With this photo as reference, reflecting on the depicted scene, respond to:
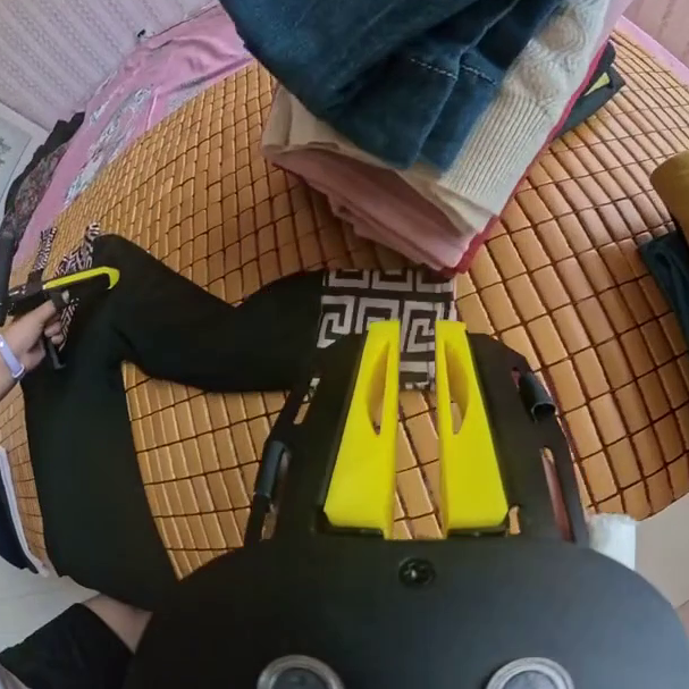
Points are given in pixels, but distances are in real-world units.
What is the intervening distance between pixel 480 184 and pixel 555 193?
167 millimetres

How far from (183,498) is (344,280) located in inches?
11.67

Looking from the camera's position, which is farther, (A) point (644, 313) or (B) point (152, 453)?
(B) point (152, 453)

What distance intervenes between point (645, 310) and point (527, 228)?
0.132 metres

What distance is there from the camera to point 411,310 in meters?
0.265

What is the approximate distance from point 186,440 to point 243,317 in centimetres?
15.0

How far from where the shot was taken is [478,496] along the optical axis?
0.193 feet

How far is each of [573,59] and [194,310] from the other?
40.0 centimetres

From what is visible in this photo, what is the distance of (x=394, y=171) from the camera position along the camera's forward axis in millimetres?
177

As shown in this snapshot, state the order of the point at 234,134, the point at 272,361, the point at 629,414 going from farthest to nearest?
the point at 234,134, the point at 272,361, the point at 629,414

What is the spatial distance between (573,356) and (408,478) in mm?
169

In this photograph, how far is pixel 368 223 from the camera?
0.195 m

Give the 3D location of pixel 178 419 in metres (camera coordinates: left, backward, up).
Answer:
(0.189, -0.339, -0.083)

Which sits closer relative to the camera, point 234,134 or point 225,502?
point 225,502

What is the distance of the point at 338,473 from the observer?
0.070m

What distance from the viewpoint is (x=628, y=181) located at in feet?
0.686

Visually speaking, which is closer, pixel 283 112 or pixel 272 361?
pixel 283 112

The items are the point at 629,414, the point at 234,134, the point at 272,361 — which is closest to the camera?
the point at 629,414

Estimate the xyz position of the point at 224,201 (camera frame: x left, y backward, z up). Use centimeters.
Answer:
(16.4, -38.4, 17.9)

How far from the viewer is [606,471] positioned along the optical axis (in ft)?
0.605

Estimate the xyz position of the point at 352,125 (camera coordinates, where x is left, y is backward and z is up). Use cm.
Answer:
(0.1, -14.0, 11.0)

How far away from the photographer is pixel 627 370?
19.0 cm

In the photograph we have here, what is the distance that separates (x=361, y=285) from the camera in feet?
0.933
